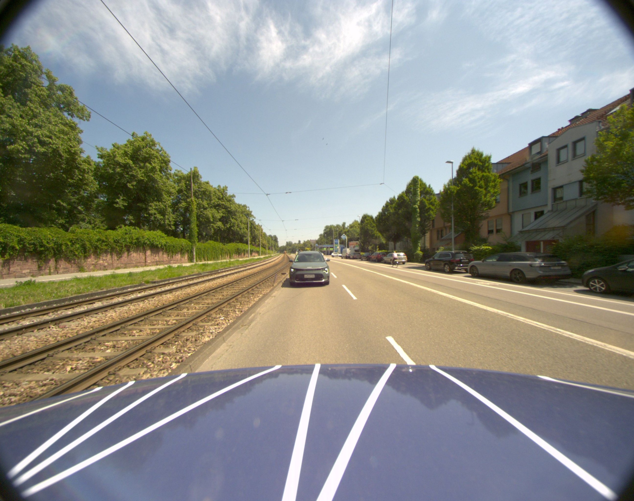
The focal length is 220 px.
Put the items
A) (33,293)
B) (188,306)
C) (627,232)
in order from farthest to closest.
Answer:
1. (627,232)
2. (33,293)
3. (188,306)

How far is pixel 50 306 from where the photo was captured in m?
6.69

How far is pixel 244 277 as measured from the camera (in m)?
15.5

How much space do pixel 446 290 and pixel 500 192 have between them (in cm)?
1963

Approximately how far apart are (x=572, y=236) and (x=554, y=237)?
3.13 ft

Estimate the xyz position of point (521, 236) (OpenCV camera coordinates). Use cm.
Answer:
(1506, -120, 1652)

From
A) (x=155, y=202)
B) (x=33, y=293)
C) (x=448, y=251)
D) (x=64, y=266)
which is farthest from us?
(x=155, y=202)

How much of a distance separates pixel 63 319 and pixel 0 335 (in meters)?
1.15

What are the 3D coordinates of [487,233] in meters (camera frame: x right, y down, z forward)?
(18.37, -2.08, 24.16)

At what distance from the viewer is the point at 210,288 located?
10.6m

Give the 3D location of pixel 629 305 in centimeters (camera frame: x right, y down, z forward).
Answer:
(1000, 169, 716)

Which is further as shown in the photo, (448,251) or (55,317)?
(448,251)

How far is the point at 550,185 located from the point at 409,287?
16076mm

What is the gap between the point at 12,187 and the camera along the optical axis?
15.1m

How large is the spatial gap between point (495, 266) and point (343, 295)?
9.94 meters

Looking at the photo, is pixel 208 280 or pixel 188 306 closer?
pixel 188 306

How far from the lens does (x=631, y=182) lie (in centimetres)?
1072

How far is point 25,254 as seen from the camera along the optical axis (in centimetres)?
1239

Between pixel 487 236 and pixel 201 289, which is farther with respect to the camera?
pixel 487 236

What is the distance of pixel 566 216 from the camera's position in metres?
14.7

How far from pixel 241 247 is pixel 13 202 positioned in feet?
110

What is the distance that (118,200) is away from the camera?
23.2 m

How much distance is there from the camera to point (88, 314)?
21.0ft
